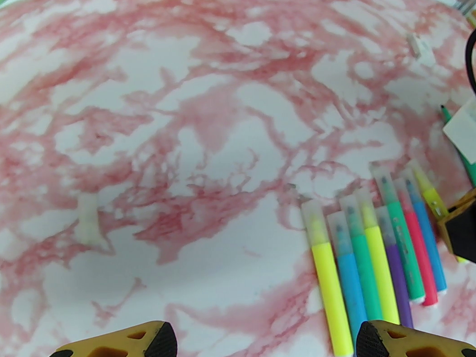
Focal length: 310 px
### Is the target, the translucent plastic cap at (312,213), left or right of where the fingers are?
right

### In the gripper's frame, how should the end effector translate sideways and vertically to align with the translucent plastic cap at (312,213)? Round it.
right 5cm, down 5cm

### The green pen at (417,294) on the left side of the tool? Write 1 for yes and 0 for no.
0

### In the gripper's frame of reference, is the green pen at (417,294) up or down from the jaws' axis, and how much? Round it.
down 11cm

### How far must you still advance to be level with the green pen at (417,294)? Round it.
10cm

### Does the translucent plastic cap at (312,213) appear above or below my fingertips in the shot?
above

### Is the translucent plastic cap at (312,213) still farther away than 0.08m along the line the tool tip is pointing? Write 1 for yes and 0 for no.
1

